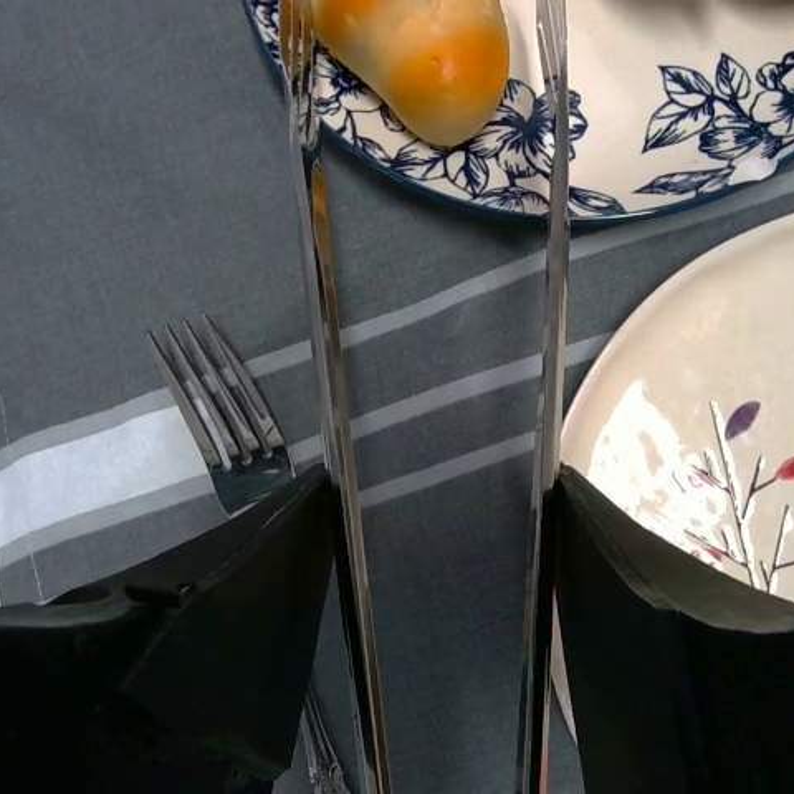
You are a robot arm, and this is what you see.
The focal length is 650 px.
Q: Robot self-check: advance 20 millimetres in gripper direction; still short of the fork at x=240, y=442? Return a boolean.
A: True
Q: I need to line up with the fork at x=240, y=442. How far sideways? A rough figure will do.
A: Left by 7 centimetres
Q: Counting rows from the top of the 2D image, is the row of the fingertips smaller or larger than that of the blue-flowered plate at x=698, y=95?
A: Larger
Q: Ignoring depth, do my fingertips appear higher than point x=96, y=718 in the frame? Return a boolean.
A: True
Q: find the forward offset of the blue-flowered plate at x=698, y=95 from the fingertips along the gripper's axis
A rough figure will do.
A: Approx. 12 centimetres
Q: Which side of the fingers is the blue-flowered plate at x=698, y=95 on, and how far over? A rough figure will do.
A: Right by 8 centimetres
